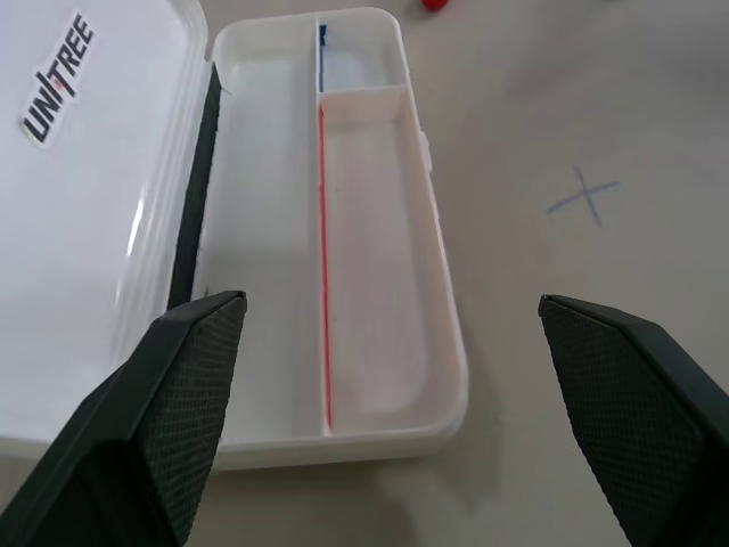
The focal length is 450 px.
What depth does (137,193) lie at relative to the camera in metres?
0.148

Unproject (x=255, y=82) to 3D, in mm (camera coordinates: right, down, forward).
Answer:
(-52, -96, 221)

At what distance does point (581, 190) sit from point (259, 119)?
0.145 meters

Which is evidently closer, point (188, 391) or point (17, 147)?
point (188, 391)

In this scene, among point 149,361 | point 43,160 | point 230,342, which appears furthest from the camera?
point 43,160

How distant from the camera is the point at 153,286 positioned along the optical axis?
143 mm

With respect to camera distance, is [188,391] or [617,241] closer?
[188,391]

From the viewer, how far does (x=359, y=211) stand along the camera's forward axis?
0.591ft

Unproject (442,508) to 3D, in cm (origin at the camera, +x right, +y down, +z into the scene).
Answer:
(2.3, 6.7, 12.8)

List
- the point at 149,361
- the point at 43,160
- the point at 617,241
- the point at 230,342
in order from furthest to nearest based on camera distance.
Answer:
1. the point at 617,241
2. the point at 43,160
3. the point at 230,342
4. the point at 149,361

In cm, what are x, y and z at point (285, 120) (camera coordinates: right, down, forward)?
(-3.5, -7.1, 20.6)

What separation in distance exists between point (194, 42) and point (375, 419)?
16.9 cm

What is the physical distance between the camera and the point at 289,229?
0.572 ft

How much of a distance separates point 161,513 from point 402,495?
0.283 feet

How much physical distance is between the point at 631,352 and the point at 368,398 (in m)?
0.087

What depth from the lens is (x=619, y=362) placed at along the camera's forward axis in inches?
2.84

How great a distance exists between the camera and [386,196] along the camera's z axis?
0.184 meters

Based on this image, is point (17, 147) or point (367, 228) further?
point (367, 228)

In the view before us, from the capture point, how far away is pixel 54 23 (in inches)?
5.10

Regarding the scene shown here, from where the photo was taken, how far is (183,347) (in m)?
0.069

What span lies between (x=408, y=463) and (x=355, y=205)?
98 mm

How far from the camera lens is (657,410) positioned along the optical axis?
2.50 inches

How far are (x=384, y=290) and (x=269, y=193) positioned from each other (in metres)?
0.064
